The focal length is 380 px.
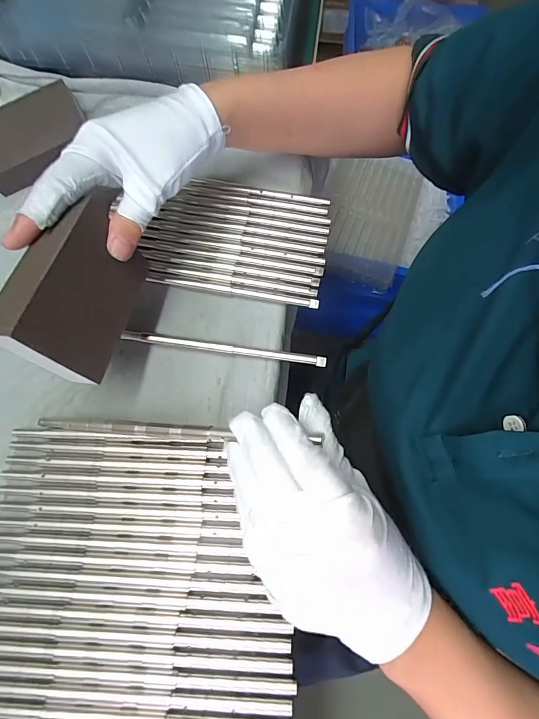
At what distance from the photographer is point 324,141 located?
0.309 meters

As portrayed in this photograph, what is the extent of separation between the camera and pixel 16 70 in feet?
1.199

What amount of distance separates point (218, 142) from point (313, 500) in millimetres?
234

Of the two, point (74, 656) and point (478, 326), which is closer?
point (478, 326)

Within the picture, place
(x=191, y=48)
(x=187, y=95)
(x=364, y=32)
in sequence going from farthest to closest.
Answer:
(x=364, y=32) > (x=191, y=48) > (x=187, y=95)

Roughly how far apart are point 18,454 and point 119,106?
0.323 m

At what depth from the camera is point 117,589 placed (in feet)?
0.865

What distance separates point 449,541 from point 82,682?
23.4cm

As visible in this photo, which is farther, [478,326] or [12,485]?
[12,485]

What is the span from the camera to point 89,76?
0.363 m

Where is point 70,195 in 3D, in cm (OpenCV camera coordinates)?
(-11.6, -9.7, 22.3)

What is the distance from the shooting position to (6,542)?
0.277 metres

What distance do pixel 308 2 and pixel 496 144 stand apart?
0.422 meters

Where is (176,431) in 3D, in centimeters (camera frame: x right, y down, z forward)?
(-5.9, 4.6, 25.7)

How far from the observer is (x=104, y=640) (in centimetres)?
25.7

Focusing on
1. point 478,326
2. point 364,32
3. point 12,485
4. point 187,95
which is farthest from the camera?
point 364,32

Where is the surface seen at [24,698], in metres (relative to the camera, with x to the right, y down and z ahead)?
(-0.145, 0.201, 0.253)

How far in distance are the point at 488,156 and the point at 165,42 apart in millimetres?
303

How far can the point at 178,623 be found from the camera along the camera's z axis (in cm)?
25.7

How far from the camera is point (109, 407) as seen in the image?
299 millimetres

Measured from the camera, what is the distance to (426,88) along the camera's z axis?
0.253m

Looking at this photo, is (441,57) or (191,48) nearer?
(441,57)

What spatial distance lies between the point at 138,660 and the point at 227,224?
12.36 inches
